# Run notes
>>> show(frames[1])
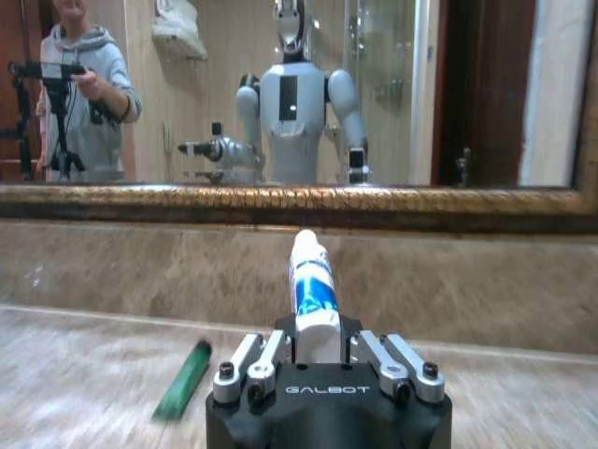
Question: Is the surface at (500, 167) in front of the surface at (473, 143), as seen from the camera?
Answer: Yes.

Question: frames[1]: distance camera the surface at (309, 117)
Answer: 125 cm.

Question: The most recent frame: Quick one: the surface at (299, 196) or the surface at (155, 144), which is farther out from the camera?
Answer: The surface at (155, 144).

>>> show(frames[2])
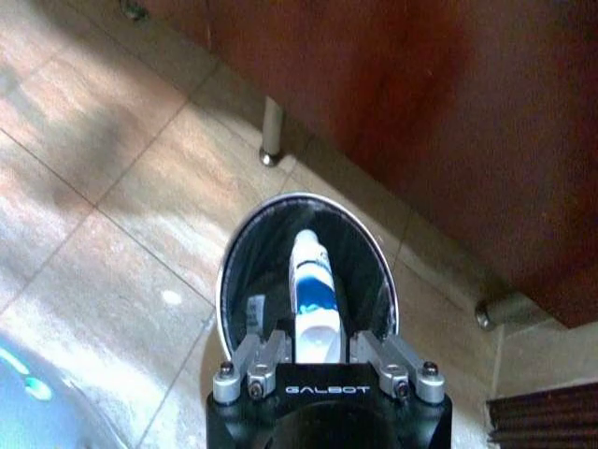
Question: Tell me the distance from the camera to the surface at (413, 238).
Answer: 78 cm.

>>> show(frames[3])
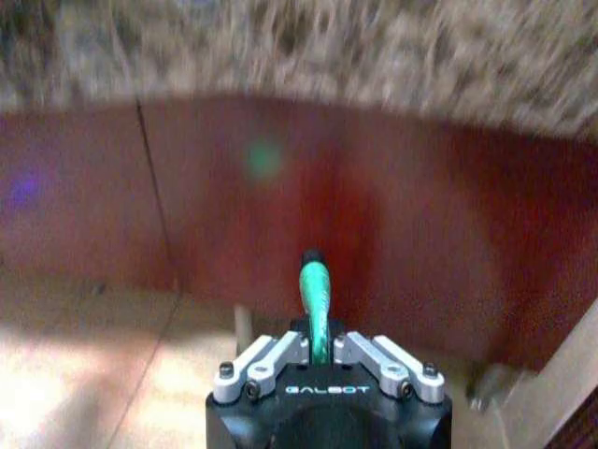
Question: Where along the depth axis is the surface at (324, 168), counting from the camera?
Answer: 49 cm.

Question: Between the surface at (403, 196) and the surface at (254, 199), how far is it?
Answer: 25 cm.

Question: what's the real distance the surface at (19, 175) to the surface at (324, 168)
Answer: 60 cm.

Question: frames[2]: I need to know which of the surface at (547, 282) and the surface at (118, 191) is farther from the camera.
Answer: The surface at (118, 191).

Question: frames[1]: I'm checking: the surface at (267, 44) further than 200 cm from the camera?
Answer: Yes.

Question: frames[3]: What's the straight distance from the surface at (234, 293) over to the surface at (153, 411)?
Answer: 32 cm.

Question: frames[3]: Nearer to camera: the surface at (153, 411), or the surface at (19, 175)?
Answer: The surface at (19, 175).

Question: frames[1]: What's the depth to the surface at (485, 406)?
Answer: 35 cm.

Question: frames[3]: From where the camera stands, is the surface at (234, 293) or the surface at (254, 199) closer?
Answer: The surface at (254, 199).

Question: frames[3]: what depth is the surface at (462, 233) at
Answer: 51 cm.

